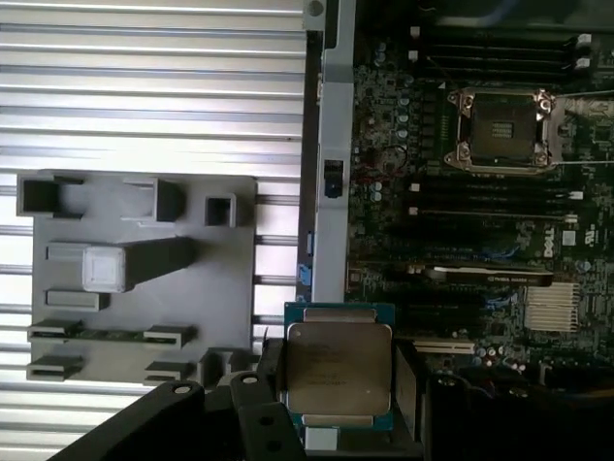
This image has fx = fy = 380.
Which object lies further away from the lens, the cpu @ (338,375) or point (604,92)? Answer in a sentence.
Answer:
Point (604,92) is more distant.
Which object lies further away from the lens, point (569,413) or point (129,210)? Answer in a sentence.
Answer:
Point (129,210) is more distant.
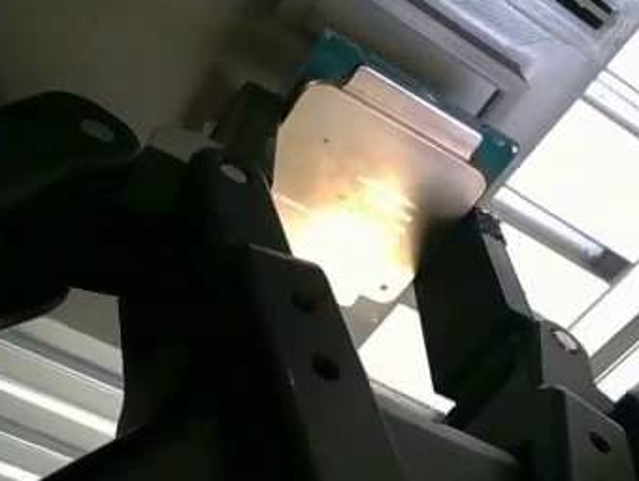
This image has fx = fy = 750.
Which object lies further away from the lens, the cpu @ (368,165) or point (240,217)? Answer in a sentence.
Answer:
The cpu @ (368,165) is more distant.
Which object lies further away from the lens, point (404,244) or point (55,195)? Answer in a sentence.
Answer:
Point (404,244) is more distant.
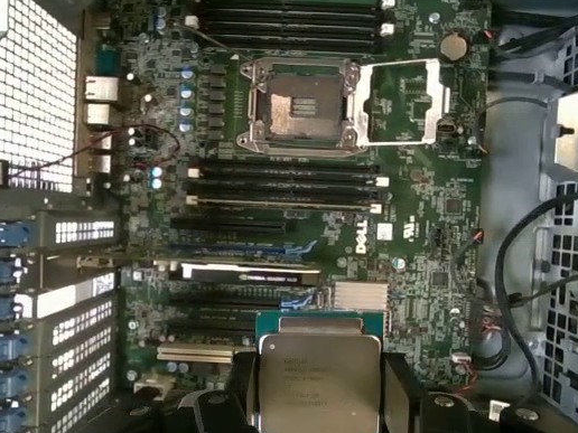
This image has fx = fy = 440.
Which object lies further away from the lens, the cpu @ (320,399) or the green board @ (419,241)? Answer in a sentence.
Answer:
The green board is more distant.
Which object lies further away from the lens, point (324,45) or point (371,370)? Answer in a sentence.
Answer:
Point (324,45) is more distant.
